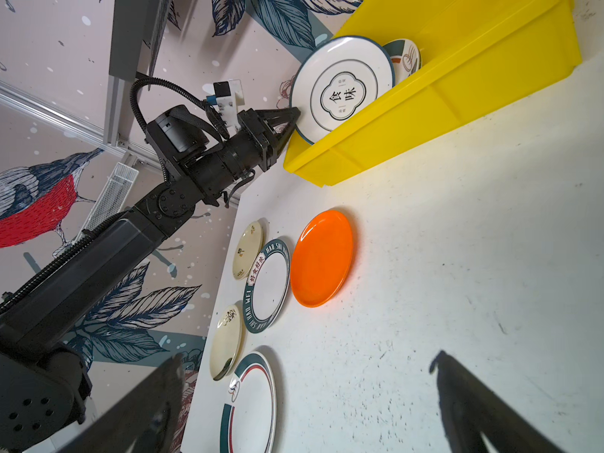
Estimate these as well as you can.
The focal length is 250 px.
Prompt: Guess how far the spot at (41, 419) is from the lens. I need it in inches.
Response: 10.8 in

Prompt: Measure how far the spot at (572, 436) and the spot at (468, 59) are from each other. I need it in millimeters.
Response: 272 mm

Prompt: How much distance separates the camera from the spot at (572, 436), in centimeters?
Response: 16.0 cm

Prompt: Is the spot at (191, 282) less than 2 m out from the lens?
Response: Yes

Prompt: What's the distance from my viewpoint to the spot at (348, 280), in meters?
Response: 0.365 m

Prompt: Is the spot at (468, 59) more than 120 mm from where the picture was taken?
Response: Yes

